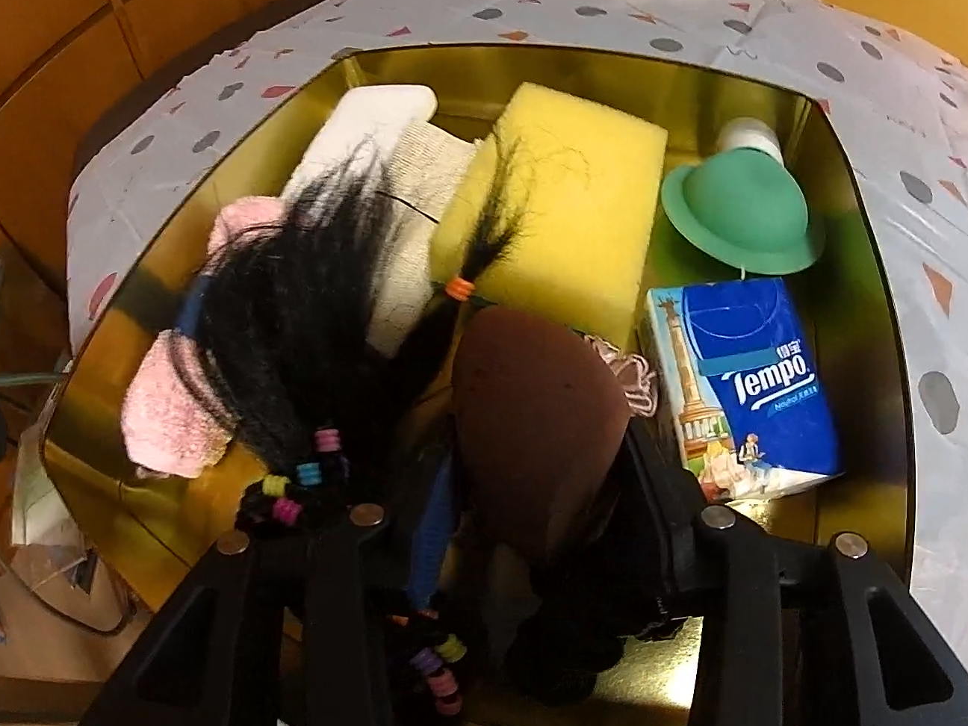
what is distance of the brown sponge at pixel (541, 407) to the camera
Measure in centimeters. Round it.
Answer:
Approximately 10 cm
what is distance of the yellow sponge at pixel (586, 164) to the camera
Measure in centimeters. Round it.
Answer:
Approximately 16 cm
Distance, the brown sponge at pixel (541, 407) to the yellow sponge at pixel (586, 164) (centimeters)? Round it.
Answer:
Approximately 10 cm
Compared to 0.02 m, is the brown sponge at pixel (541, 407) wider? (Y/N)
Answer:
Y
